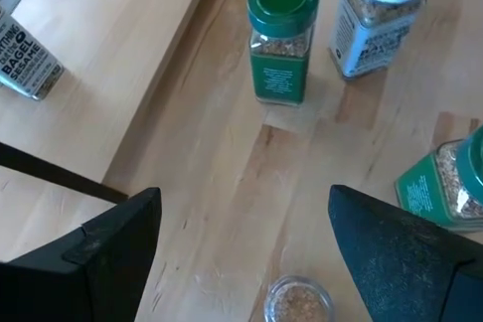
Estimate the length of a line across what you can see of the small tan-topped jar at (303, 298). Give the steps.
Real size ≈ 3.7 cm
Edge pixels: (266, 298), (330, 298)
Size in the image = 330 − 266 = 64 px
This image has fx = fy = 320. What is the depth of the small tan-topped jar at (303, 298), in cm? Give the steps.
Depth = focal length × real size / size in the image = 320 × 3.7 / 64 = 18.5 cm
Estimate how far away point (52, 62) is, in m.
0.281
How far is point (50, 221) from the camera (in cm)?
29.5
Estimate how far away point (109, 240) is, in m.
0.068
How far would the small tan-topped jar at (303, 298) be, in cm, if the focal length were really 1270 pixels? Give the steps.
Depth = focal length × real size / size in the image = 1270 × 3.7 / 64 = 73.4 cm
